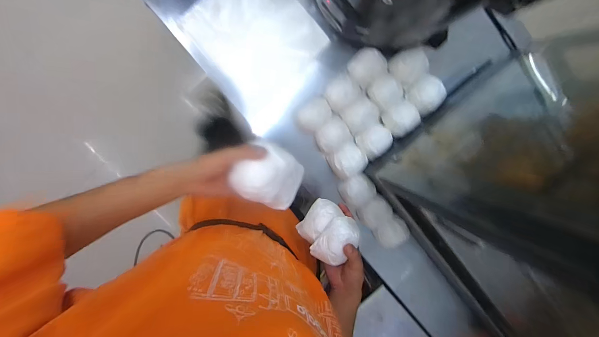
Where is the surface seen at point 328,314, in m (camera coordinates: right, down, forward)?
(0.044, 0.224, 0.427)

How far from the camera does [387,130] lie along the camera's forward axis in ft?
2.266

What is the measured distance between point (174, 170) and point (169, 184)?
0.071 ft

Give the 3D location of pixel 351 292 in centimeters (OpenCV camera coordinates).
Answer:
(9.4, 22.6, 50.7)

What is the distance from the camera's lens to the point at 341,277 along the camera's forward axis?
0.510 meters

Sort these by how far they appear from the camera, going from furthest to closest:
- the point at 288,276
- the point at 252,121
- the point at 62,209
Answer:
the point at 252,121, the point at 288,276, the point at 62,209

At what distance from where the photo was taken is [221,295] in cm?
28.1

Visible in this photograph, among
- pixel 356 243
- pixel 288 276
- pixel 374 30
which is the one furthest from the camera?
pixel 374 30

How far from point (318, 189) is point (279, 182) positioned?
1.687ft

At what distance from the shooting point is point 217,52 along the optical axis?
71.7 cm

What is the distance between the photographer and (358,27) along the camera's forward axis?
600 mm

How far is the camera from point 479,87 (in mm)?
714

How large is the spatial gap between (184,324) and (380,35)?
25.07 inches

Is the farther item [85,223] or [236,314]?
[85,223]

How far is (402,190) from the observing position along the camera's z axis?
52.6 centimetres

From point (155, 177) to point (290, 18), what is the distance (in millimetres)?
511

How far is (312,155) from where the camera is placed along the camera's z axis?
2.959 feet

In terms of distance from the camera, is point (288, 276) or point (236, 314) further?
point (288, 276)

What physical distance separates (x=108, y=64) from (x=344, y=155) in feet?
7.256

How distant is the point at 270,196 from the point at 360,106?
395 mm

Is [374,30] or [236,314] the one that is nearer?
[236,314]

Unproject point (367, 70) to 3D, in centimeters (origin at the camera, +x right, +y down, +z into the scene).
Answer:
(16.5, -23.7, 67.4)

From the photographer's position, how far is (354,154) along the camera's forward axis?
69.6 centimetres
